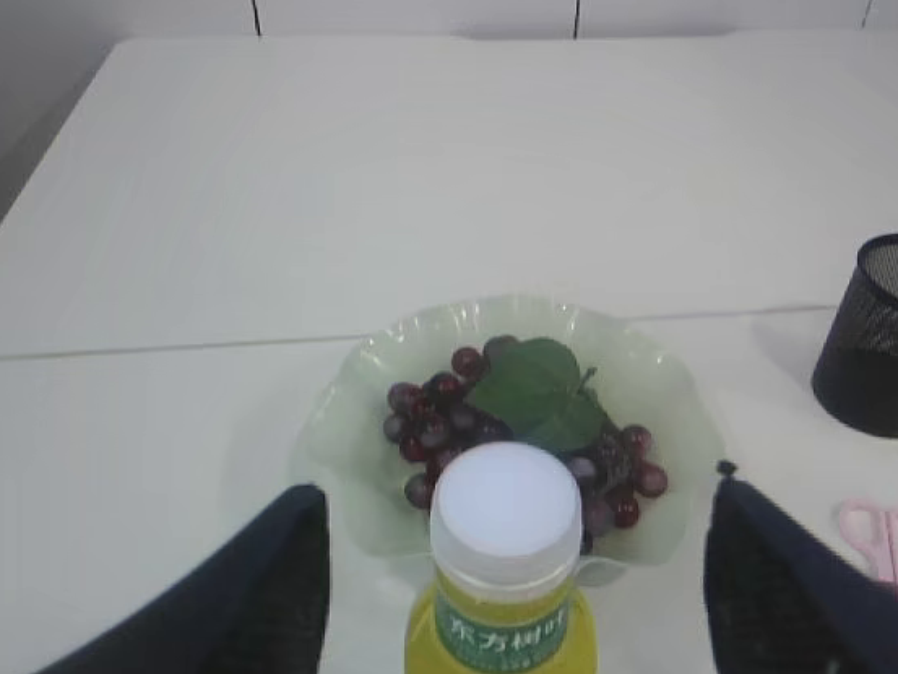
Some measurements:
quick check: the pale green wavy plate at (348, 414) left or right of the tool tip -> left
Looking through the gripper camera, what's the vertical distance between the gripper's aim line and the upright yellow-liquid plastic bottle at (502, 606)? -> down by 2.7 in
Ignoring left-right and up-down, how far ahead of the fingers along the approach axis is the upright yellow-liquid plastic bottle at (502, 606)? -> 2.6 in
Say the depth of the pale green wavy plate at (348, 414). -> 17.9 in
